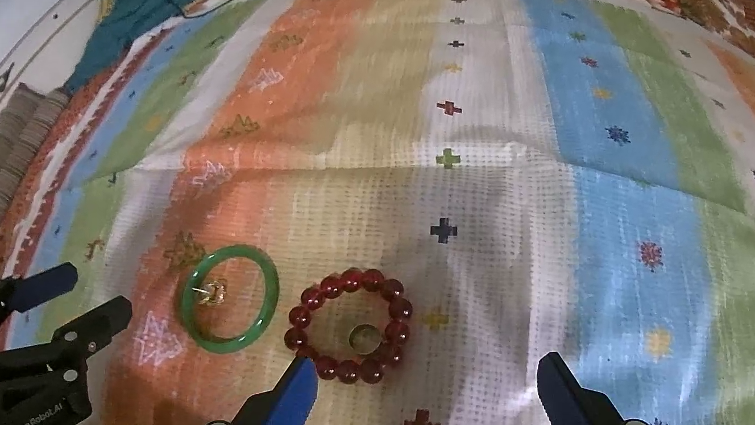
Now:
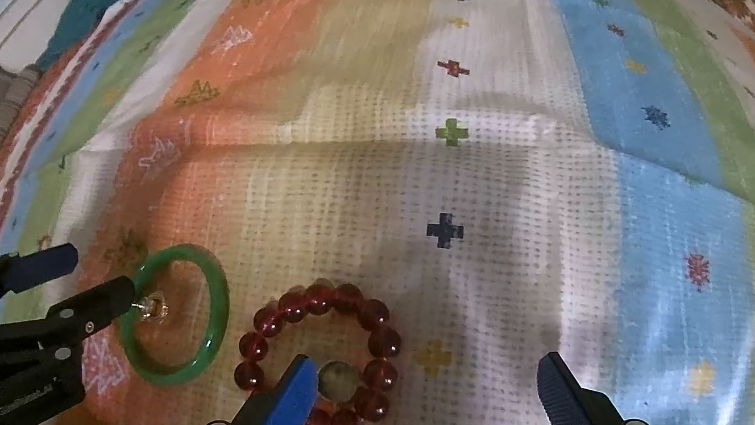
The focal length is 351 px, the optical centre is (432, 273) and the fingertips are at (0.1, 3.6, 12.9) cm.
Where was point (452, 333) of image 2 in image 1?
[449, 301]
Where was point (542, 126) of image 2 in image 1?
[516, 150]
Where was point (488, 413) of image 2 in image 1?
[476, 357]
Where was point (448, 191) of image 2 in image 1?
[445, 202]
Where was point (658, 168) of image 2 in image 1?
[612, 176]
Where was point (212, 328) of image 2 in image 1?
[265, 307]
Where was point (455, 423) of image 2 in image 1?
[452, 364]
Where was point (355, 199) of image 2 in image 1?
[378, 209]
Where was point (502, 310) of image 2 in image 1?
[486, 285]
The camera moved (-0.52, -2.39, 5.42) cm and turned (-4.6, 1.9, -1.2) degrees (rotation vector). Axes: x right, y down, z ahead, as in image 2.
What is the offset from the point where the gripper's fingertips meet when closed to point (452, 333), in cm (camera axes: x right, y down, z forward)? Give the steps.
Match in image 1: (449, 301)
Lens distortion: small
Without the rotation = (449, 301) rotated by (4.6, -1.9, 1.2) degrees = (437, 273)
Parallax in y = 273 - 333 = -60 px
Pixels from centre = 273 - 273 = 0 px
Depth = (focal length · move down - pixels from centre · move ahead) / parallax = (351 · (-2.39) - 0 · 5.42) / (-60) = (-838.89 - 0) / (-60) = -838.89 / (-60) = 14.0 cm
Right of the camera = (x - centre x) · depth / focal length = (452 - 432) · 14.0 / 351 = 0.8 cm
Down from the camera = (y - centre y) · depth / focal length = (333 - 273) · 14.0 / 351 = 2.4 cm
From the fingertips = (right, down, depth) - fingertips = (0.8, 2.4, 14.0) - (0.1, 3.6, 12.9) = (0.7, -1.2, 1.1) cm
Would the fingertips close on that exact spot? maybe
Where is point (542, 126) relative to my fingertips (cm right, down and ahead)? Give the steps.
Match in image 1: (516, 150)
Lens distortion: too large to triangulate
Depth ≈ 16.4 cm
Right of the camera ≈ 5.7 cm
Down from the camera ≈ -7.6 cm
From the fingertips = (right, down, depth) - fingertips = (5.7, -7.6, 16.4) - (0.1, 3.6, 12.9) = (5.6, -11.2, 3.5) cm
Would the fingertips close on that exact spot? no
